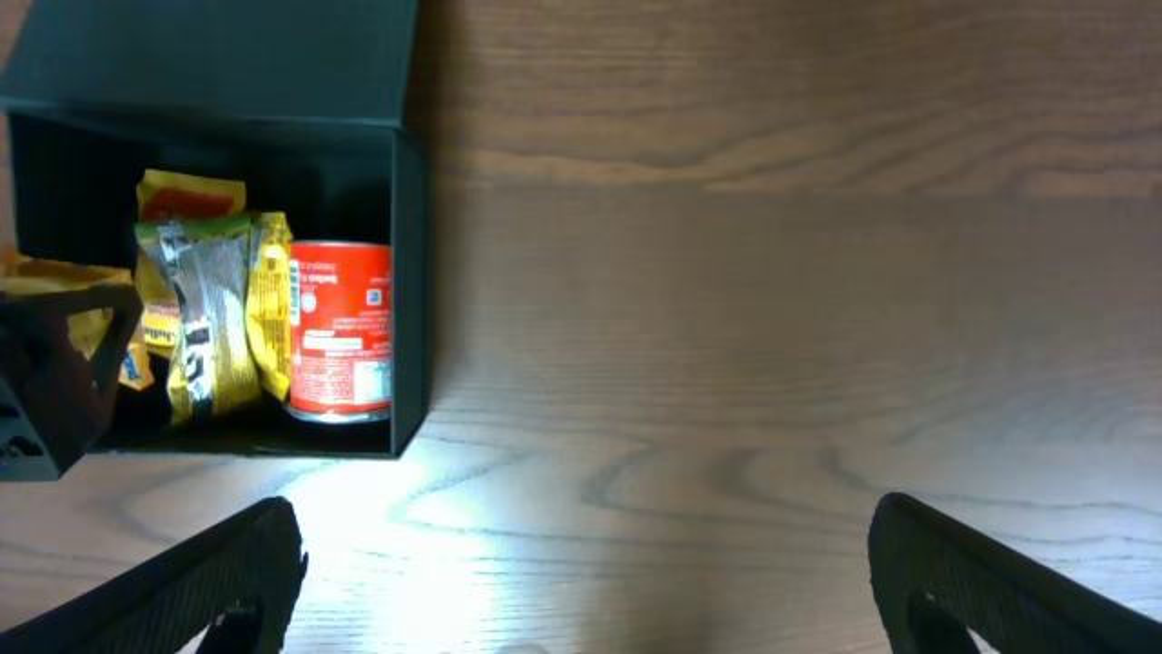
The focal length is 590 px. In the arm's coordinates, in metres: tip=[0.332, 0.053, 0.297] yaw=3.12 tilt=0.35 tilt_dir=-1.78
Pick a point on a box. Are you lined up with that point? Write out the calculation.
Box: at (240, 89)
Spot straight below the gripper: (547, 337)
Gap right in the picture ≈ -0.158 m
Gap up in the picture ≈ 0.136 m
Picture right, in the arm's axes = (cos(yaw), sin(yaw)) = (cos(3.12), sin(3.12)) = (-1.000, 0.022)
Picture up, in the arm's axes = (-sin(yaw), cos(yaw)) = (-0.022, -1.000)
Move = gap right × picture right + gap up × picture up = -0.158 × (-1.000, 0.022) + 0.136 × (-0.022, -1.000) = (0.155, -0.139) m
New position = tip + move = (0.332, 0.053) + (0.155, -0.139) = (0.487, -0.086) m
Distance to move = √(0.155² + (-0.139)²) = 0.208 m
Lined up (within 0.02 m)? 0.208 ≥ 0.02, so no
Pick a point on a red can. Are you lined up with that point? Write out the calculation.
Red can: at (340, 271)
Spot straight below the gripper: (547, 337)
Gap right in the picture ≈ -0.116 m
Gap up in the picture ≈ 0.044 m
Picture right, in the arm's axes = (cos(yaw), sin(yaw)) = (cos(3.12), sin(3.12)) = (-1.000, 0.022)
Picture up, in the arm's axes = (-sin(yaw), cos(yaw)) = (-0.022, -1.000)
Move = gap right × picture right + gap up × picture up = -0.116 × (-1.000, 0.022) + 0.044 × (-0.022, -1.000) = (0.115, -0.047) m
New position = tip + move = (0.332, 0.053) + (0.115, -0.047) = (0.447, 0.006) m
Distance to move = √(0.115² + (-0.047)²) = 0.124 m
Lined up (within 0.02 m)? 0.124 ≥ 0.02, so no
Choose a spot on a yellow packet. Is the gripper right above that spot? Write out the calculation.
Yellow packet: at (267, 291)
Spot straight below the gripper: (547, 337)
Gap right in the picture ≈ -0.166 m
Gap up in the picture ≈ 0.031 m
Picture right, in the arm's axes = (cos(yaw), sin(yaw)) = (cos(3.12), sin(3.12)) = (-1.000, 0.022)
Picture up, in the arm's axes = (-sin(yaw), cos(yaw)) = (-0.022, -1.000)
Move = gap right × picture right + gap up × picture up = -0.166 × (-1.000, 0.022) + 0.031 × (-0.022, -1.000) = (0.165, -0.035) m
New position = tip + move = (0.332, 0.053) + (0.165, -0.035) = (0.497, 0.018) m
Distance to move = √(0.165² + (-0.035)²) = 0.169 m
Lined up (within 0.02 m)? 0.169 ≥ 0.02, so no
